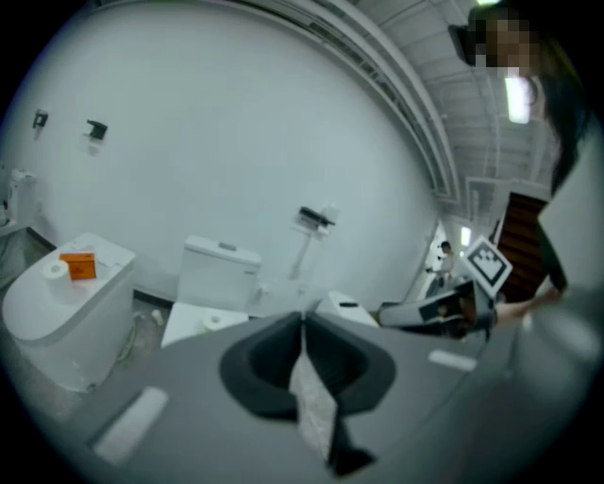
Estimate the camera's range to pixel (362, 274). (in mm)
Somewhere near 1610 millimeters.
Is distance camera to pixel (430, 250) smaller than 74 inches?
No.
